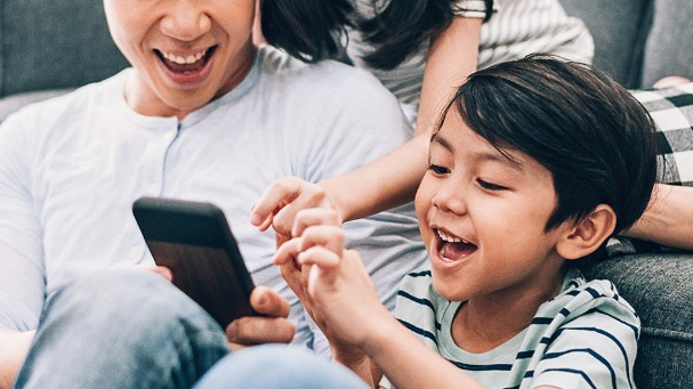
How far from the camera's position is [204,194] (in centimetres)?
134

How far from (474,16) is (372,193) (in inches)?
13.5

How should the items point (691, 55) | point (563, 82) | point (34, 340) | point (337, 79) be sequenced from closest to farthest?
point (34, 340) → point (563, 82) → point (337, 79) → point (691, 55)

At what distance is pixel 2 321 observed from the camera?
1285 mm

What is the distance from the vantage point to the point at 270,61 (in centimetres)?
143

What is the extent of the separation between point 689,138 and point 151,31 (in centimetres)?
58

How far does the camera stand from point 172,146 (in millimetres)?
1358

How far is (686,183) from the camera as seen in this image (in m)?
1.30

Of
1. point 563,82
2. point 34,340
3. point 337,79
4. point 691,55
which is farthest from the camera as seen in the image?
point 691,55

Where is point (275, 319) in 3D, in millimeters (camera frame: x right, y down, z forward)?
(-60, 106, 1069)

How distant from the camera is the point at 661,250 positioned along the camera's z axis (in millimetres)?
1262

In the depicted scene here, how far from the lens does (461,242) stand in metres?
1.14

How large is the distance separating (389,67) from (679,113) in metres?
0.36

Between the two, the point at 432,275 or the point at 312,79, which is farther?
the point at 312,79

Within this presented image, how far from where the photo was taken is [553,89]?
3.66 ft

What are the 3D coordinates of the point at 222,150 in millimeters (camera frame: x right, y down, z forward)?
(-135, -48, 1357)

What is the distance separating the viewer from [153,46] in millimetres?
1303

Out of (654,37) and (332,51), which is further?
(654,37)

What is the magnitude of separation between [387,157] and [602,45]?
30.1 inches

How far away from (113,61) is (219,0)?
100cm

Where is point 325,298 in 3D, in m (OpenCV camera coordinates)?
(-0.02, 0.08, 1.01)

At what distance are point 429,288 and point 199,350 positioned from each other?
1.15ft

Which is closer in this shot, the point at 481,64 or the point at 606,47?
the point at 481,64
